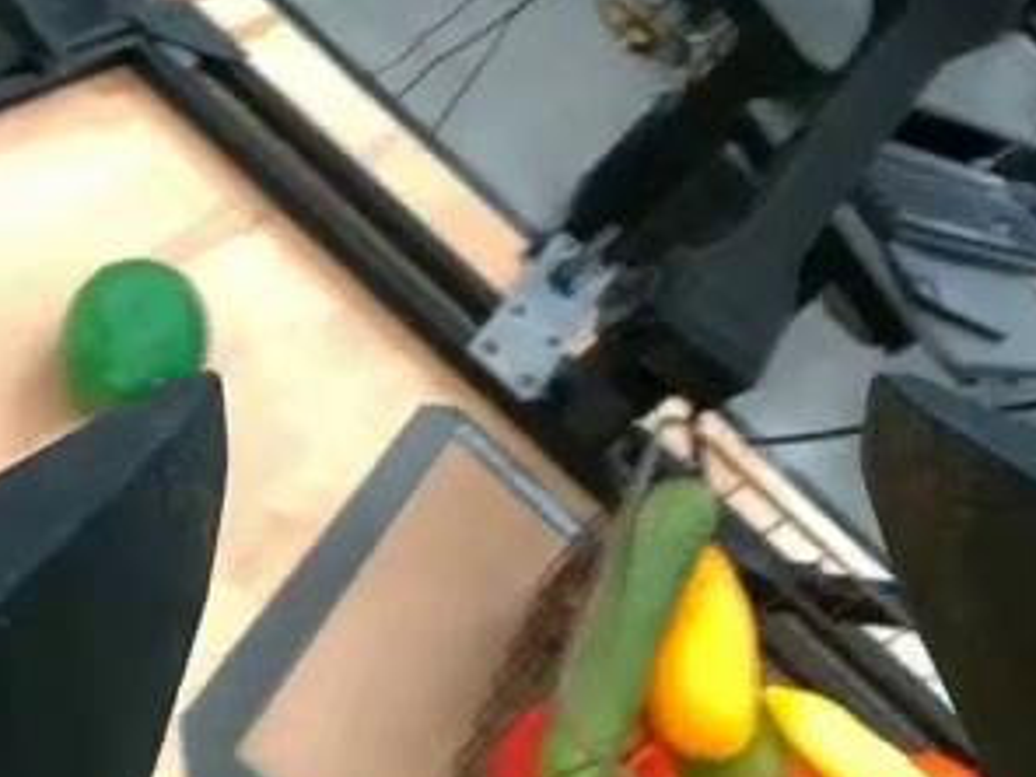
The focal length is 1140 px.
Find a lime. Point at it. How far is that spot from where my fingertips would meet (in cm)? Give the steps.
Where the fingertips would meet: pixel (544, 432), depth ~ 11.0 cm
Lime: pixel (131, 344), depth ~ 49.4 cm
Ahead = object depth - fingertip depth = 49.4 - 11.0 = 38.4 cm
Right of the fingertips ~ -14.4 cm
Down from the fingertips ~ 2.9 cm
Straight-line distance = sqrt(ahead**2 + right**2 + down**2) = sqrt(38.4**2 + (-14.4)**2 + 2.9**2) = 41.1 cm
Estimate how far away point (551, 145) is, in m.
2.970
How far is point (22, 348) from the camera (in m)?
0.524
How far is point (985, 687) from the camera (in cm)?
8.7
